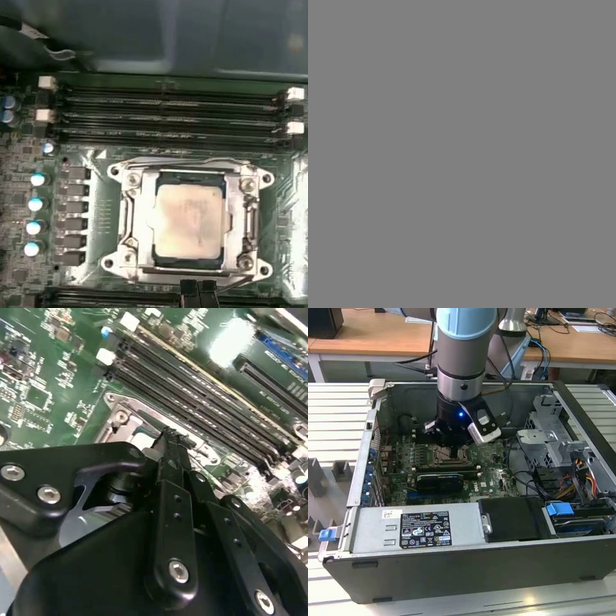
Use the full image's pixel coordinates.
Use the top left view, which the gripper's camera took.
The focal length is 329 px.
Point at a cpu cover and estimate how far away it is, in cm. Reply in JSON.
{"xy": [253, 215], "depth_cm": 19.5}
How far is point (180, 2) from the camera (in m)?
0.14
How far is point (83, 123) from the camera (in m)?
0.20
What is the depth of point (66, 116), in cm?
20.2
